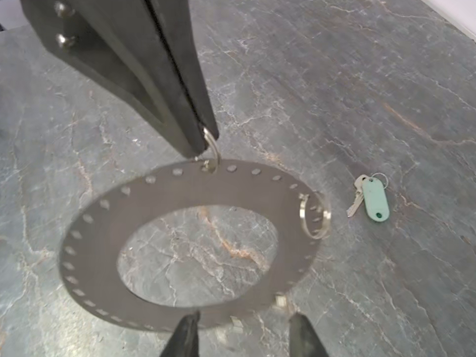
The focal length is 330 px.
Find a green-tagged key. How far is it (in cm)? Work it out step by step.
Location: (373, 189)
Endpoints: (370, 177), (380, 221)
Size in the image = √((380 - 370)² + (221 - 177)²) = 45 px
Physical size ≈ 4.6 cm
Depth = focal length × physical size / size in the image = 330 × 4.6 / 45 = 33.7 cm
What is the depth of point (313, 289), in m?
0.308
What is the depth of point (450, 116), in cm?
41.6
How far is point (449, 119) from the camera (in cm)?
41.2
